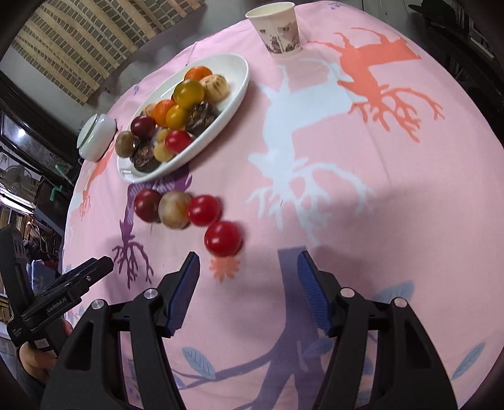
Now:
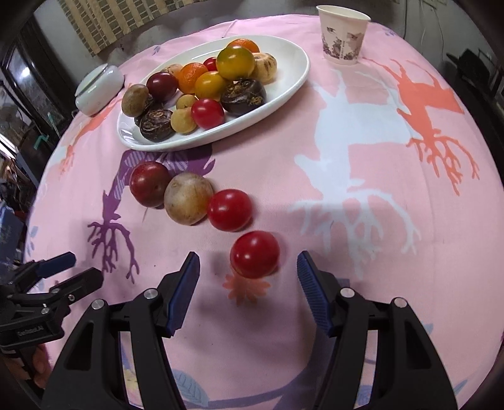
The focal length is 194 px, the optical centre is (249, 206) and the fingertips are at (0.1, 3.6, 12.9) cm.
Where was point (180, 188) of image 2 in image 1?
[166, 203]
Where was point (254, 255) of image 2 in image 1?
[220, 238]
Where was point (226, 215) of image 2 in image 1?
[200, 215]
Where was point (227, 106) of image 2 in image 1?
[191, 131]
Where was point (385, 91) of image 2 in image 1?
[325, 68]
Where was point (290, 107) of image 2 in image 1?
[242, 115]
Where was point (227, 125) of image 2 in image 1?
[189, 149]
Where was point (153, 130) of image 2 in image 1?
[143, 165]
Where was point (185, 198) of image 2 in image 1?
[170, 209]
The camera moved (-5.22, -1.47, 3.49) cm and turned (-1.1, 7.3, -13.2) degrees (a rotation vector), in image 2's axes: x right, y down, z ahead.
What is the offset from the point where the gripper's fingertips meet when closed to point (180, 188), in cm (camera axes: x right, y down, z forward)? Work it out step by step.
In image 1: (166, 203)
Lens distortion: too large to triangulate
Depth by eye ≈ 13.5 cm
Right of the camera ≈ -5.0 cm
Down from the camera ≈ -1.3 cm
Offset = (right, down, depth) - fingertips = (-5.0, -1.3, 13.5) - (0.1, 3.6, 12.9) = (-5.1, -4.9, 0.6) cm
Between the fingers? no
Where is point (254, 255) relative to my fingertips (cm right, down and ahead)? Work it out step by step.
In image 1: (220, 238)
Lens distortion: small
With the camera's turn undone = (220, 238) rotated by (1.1, -7.3, 13.2) degrees = (188, 225)
Parallax in x = 188 - 254 = -66 px
Pixels from centre = 188 - 249 = -61 px
Depth = (focal length * move right - pixels from centre * move ahead) / parallax = (194 * (-5.22) - (-61) * 3.49) / (-66) = (-1012.68 - (-212.89)) / (-66) = -799.79 / (-66) = 12.1 cm
Right of the camera = (x - centre x) * depth / focal length = (254 - 249) * 12.1 / 194 = 0.3 cm
Down from the camera = (y - centre y) * depth / focal length = (255 - 206) * 12.1 / 194 = 3.1 cm
Offset = (right, down, depth) - fingertips = (0.3, 3.1, 12.1) - (0.1, 3.6, 12.9) = (0.2, -0.5, -0.8) cm
Between the fingers? yes
